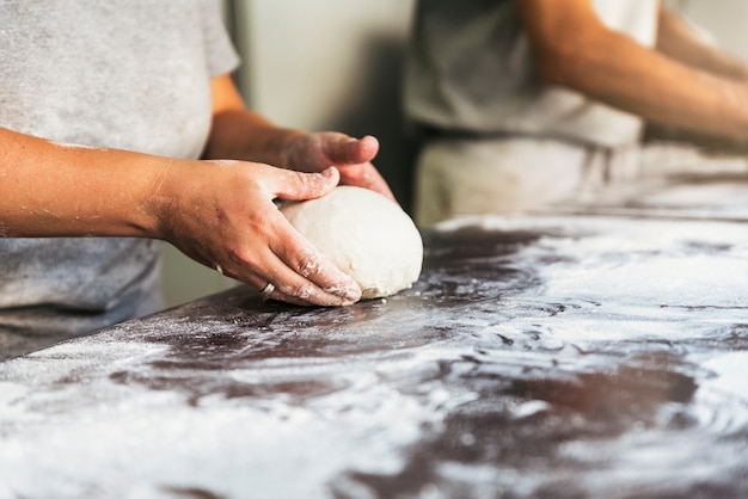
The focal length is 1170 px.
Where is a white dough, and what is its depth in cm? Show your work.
Position in the image: (362, 238)
Endpoints: (288, 203), (420, 273)
Size in the image = √((420 − 288)² + (273 − 203)²) = 149 px
Physical size ≈ 11.0 cm
Depth = focal length × physical size / size in the image = 1170 × 11.0 / 149 = 86.4 cm
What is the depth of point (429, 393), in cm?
65.8
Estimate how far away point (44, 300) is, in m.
0.913
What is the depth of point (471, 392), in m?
0.658
